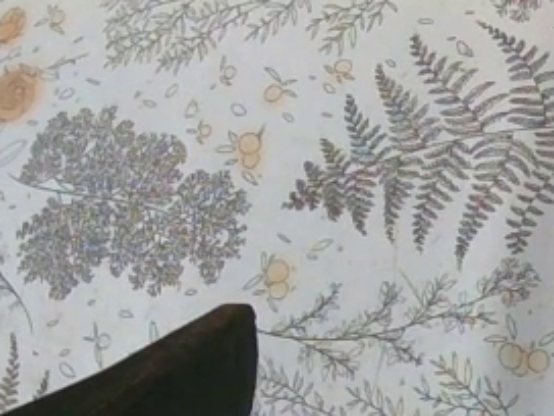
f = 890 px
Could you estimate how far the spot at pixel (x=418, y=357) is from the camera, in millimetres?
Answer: 328 mm.
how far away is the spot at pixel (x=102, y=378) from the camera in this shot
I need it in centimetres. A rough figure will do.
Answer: 11 cm.
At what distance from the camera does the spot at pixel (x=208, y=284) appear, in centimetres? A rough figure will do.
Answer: 39 cm.
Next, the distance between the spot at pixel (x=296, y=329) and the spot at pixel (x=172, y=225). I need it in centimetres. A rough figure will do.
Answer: 8 cm.
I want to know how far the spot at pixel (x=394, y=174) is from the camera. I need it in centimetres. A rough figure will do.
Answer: 35 cm.
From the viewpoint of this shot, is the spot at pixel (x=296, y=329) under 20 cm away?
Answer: No.
